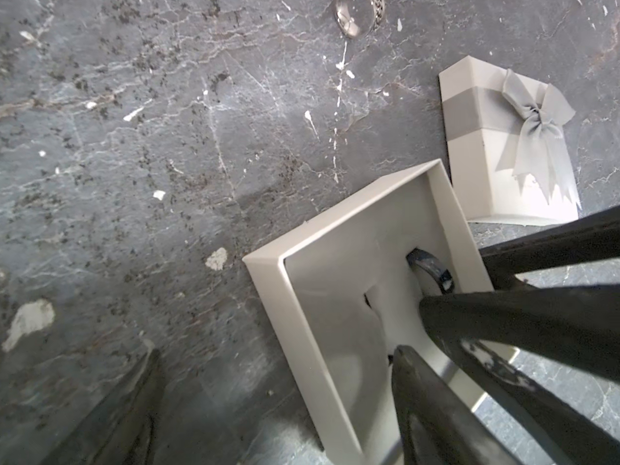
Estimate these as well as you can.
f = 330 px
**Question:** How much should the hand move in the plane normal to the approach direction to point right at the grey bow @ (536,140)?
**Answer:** Go 12.8 cm to the right and 3.3 cm up.

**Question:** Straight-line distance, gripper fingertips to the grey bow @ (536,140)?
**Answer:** Looks like 16.2 cm.

